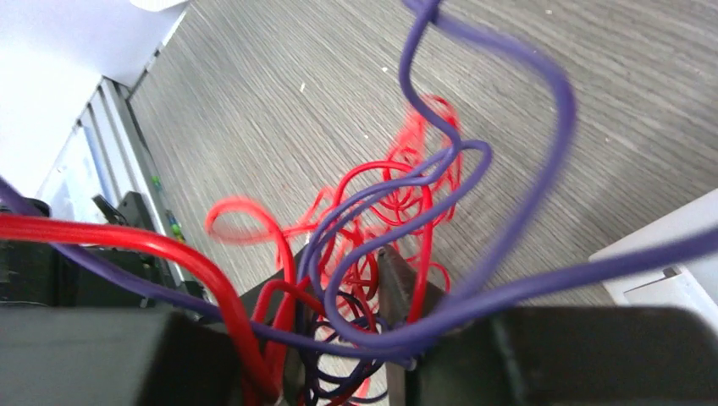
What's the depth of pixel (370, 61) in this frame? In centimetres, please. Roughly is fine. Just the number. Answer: 24
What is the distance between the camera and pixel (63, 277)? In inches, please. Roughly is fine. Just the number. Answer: 10
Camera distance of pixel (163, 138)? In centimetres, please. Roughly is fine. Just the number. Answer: 37
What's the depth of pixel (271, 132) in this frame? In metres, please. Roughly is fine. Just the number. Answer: 0.28
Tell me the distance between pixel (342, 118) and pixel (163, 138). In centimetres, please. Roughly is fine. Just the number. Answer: 22
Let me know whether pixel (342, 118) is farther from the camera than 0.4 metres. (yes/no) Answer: no
